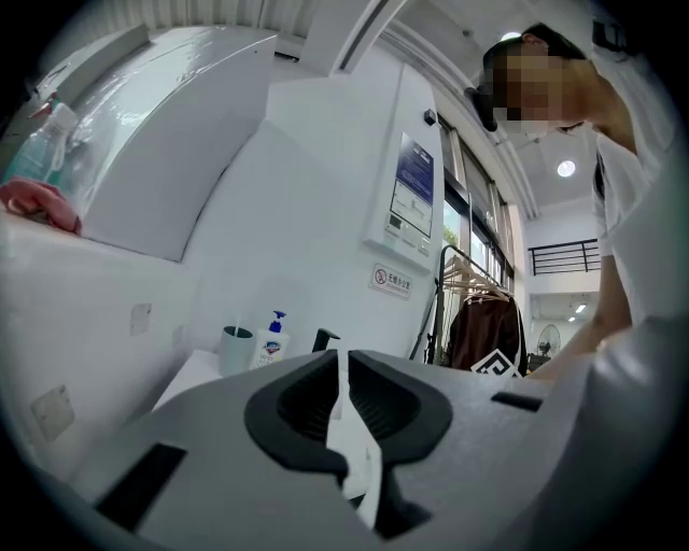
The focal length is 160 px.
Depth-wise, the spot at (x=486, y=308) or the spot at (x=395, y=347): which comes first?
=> The spot at (x=395, y=347).
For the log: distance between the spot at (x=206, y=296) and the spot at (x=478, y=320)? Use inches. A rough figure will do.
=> 66 inches.
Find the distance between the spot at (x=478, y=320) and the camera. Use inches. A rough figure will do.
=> 42 inches.
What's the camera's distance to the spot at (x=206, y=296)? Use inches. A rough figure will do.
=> 17 inches.
